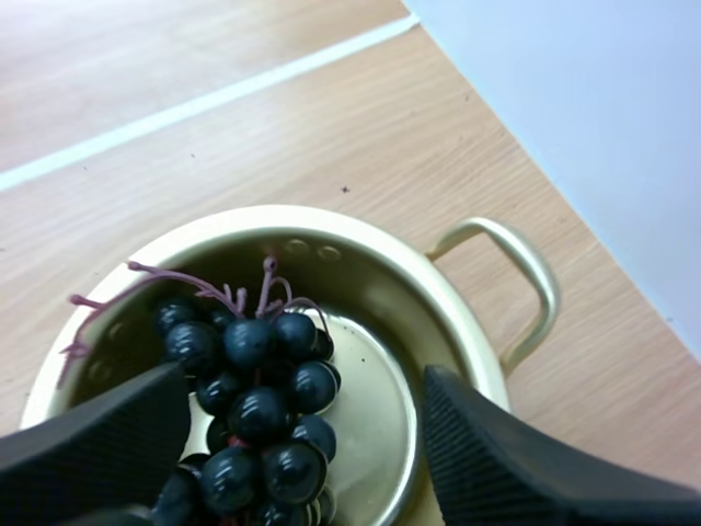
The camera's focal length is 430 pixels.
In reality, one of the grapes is 21 mm wide.
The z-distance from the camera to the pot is 146 mm.
